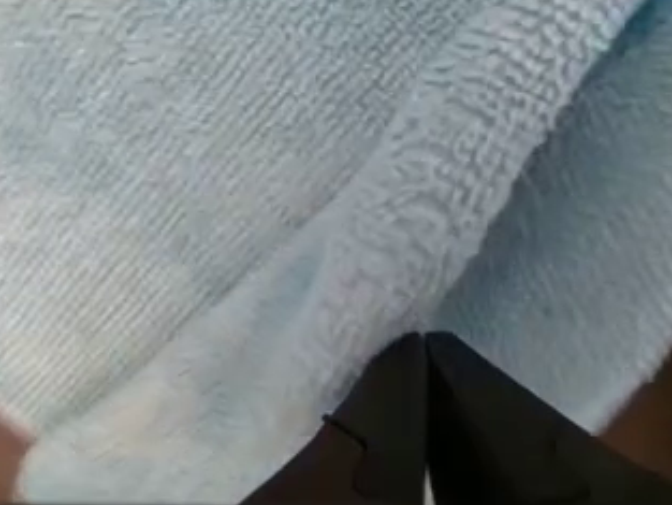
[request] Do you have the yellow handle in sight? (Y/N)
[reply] N
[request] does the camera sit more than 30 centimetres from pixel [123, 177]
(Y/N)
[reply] N
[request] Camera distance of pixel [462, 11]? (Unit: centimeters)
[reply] 11.8 centimetres from the camera.
